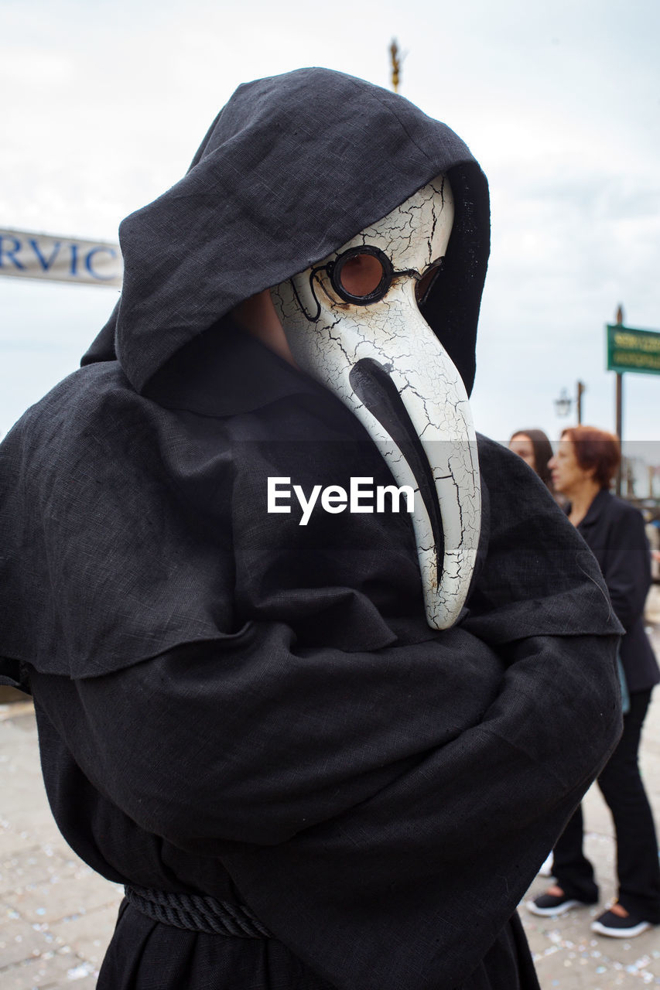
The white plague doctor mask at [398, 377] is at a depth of 107.4 centimeters.
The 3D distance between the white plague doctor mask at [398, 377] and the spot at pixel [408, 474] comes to 7.9 centimeters.
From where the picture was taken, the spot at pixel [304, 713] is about 102.1 centimeters away.
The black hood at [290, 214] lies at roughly 106.5 centimeters from the camera.
